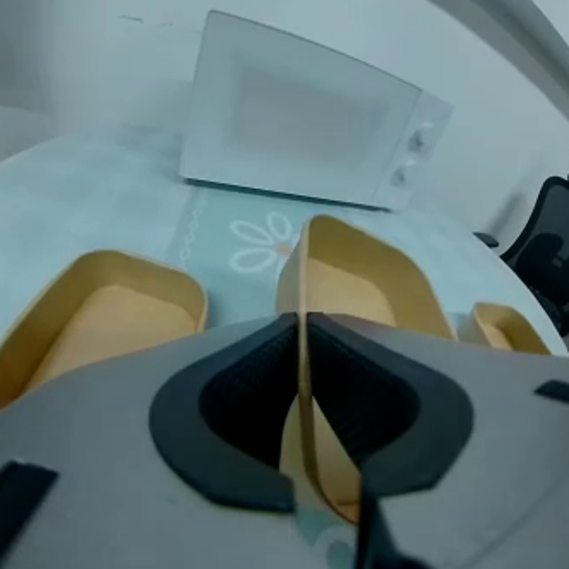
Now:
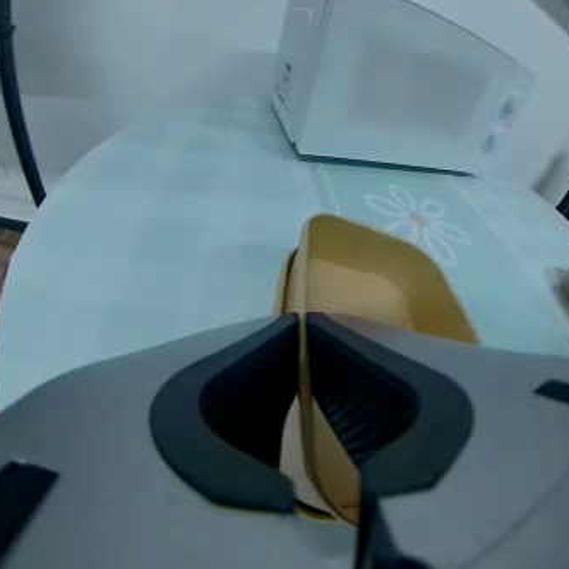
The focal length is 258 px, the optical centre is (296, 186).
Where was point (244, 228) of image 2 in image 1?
[92, 237]
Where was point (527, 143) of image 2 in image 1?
[476, 181]
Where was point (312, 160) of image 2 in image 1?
[197, 184]
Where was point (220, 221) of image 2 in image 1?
[76, 228]
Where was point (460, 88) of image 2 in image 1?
[352, 118]
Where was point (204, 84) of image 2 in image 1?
[143, 109]
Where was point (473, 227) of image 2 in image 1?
hidden
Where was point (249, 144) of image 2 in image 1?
[145, 166]
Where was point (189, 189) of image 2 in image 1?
[67, 199]
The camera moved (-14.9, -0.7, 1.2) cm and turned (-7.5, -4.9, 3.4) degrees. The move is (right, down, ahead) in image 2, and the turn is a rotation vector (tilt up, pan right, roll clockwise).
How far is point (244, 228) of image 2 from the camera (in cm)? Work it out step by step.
Same point in image 1: (92, 237)
Lens distortion: too large to triangulate
Depth ≈ 25.3 cm
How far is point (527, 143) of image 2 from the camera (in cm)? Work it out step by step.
Same point in image 1: (476, 181)
Lens distortion: too large to triangulate
Depth ≈ 94.6 cm
